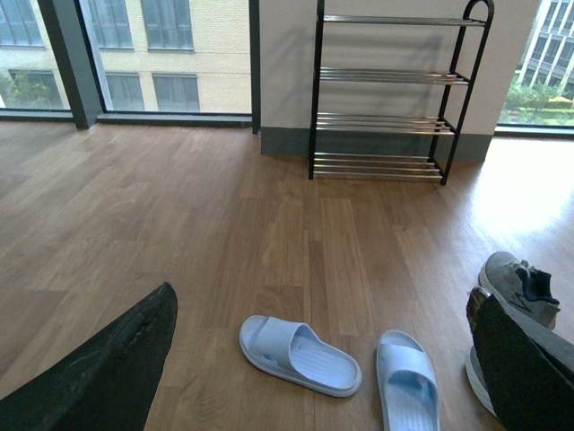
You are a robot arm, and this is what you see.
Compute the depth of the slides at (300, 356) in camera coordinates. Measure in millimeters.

641 mm

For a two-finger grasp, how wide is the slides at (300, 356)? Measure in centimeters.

10.0 cm

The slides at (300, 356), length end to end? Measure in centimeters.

23.5 cm

